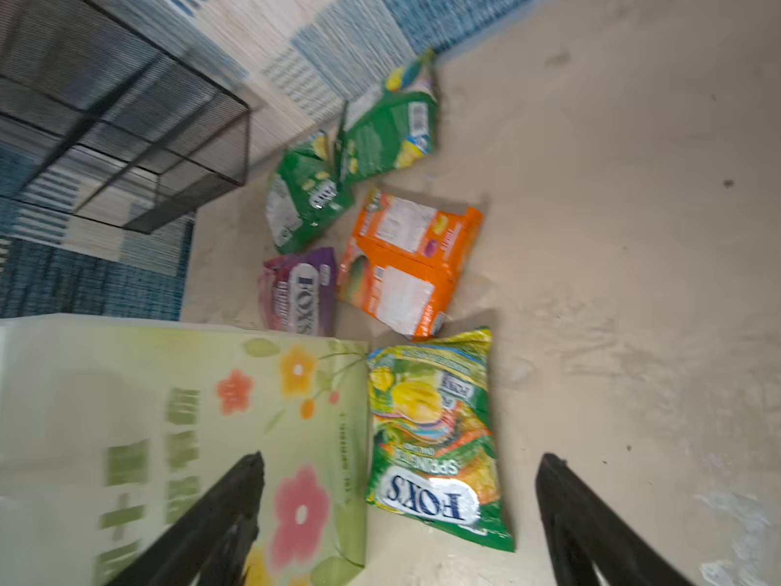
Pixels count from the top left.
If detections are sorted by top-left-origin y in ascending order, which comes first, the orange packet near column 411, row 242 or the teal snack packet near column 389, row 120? the teal snack packet
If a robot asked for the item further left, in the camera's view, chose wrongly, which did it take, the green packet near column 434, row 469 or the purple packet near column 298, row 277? the green packet
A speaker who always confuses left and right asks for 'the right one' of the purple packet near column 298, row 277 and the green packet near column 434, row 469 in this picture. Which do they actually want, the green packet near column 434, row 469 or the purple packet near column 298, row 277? the purple packet
